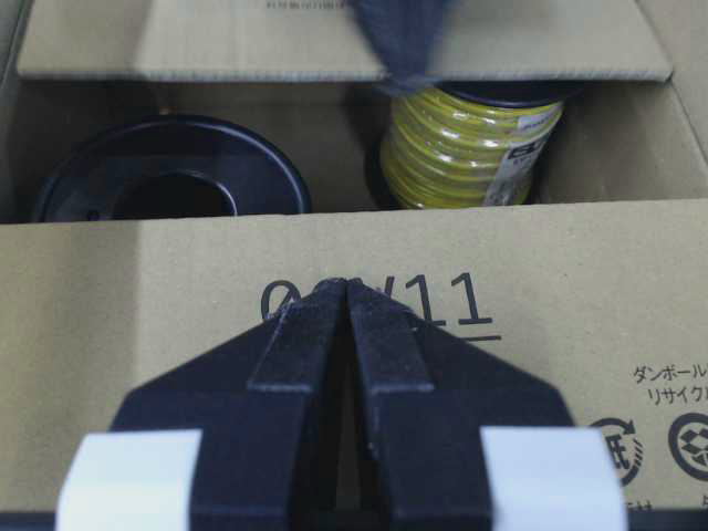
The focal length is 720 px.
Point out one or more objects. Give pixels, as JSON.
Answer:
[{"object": "black spool", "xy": [167, 183]}]

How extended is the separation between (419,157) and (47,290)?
6.43 inches

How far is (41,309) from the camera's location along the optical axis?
164mm

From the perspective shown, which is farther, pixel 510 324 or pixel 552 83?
pixel 552 83

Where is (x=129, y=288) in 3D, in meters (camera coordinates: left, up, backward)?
(0.052, -0.003, -0.172)

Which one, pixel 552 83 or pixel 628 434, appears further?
pixel 552 83

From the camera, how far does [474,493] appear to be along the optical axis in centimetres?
6.8

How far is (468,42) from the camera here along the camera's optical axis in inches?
9.31

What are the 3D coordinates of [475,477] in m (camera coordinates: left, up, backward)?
(-0.012, -0.020, -0.070)

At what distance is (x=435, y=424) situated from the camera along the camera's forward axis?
0.258 feet

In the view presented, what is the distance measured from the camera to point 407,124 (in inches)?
11.01

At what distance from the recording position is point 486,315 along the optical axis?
16.7 centimetres

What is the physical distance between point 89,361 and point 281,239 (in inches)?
2.15

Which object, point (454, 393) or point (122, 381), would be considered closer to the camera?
point (454, 393)

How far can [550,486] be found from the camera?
6.9 centimetres

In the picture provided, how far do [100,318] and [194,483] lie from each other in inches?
4.50

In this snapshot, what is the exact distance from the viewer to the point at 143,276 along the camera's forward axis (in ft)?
0.570

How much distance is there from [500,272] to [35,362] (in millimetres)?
110
